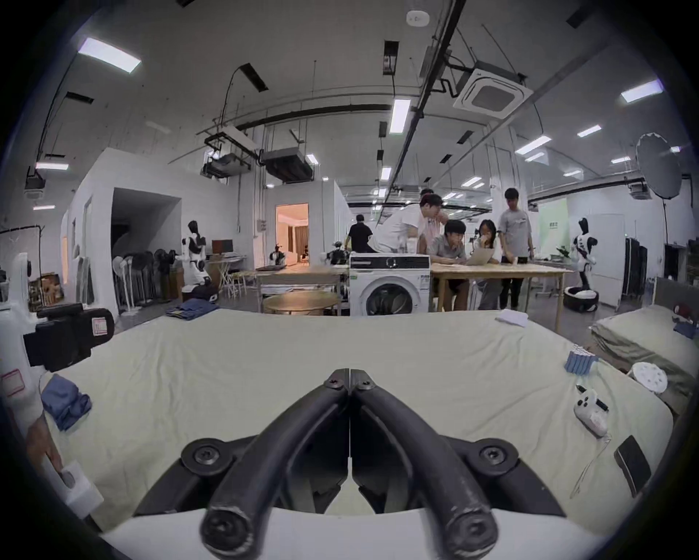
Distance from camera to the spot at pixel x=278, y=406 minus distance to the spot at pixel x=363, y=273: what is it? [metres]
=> -1.07
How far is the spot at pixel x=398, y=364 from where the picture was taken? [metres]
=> 0.54
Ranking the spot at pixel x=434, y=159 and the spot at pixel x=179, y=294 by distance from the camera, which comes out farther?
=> spot at pixel x=434, y=159
